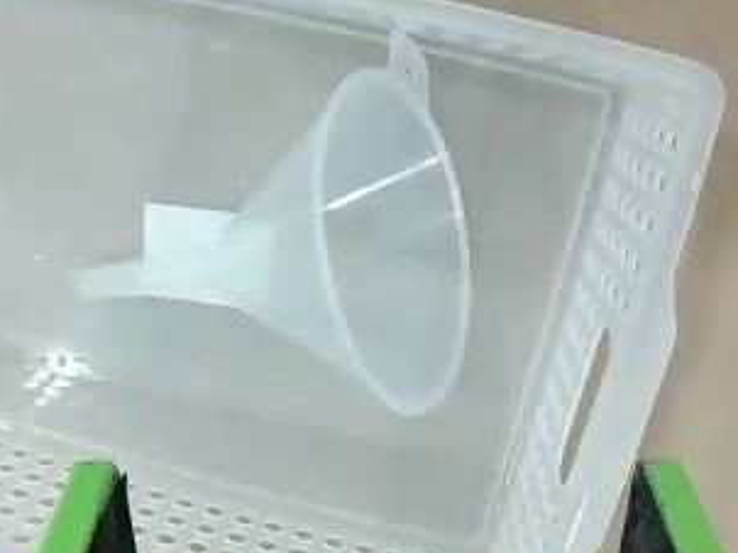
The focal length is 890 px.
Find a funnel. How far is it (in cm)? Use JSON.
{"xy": [343, 253], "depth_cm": 31.3}
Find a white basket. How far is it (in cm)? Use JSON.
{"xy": [1, 84], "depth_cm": 31.3}
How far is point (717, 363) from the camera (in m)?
0.305
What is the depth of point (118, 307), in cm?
32.9
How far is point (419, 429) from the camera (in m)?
0.326
